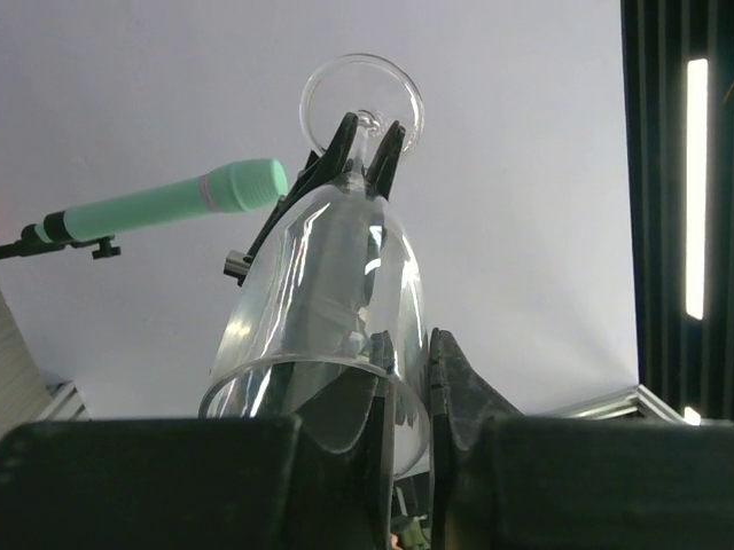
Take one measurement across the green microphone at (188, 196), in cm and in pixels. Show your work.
True size ≈ 24.1 cm
Edges: (33, 228), (286, 177)
Size in pixels = sqrt((286 - 33)^2 + (228 - 177)^2) = 258 px
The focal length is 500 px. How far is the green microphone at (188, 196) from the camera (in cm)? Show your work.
Depth = focal length * true size / size in pixels = 500 * 24.1 / 258 = 46.7 cm
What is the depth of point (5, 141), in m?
0.622
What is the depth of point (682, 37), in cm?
200.7
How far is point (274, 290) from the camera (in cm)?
13.2
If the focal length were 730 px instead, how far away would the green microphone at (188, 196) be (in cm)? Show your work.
Depth = focal length * true size / size in pixels = 730 * 24.1 / 258 = 68.2 cm
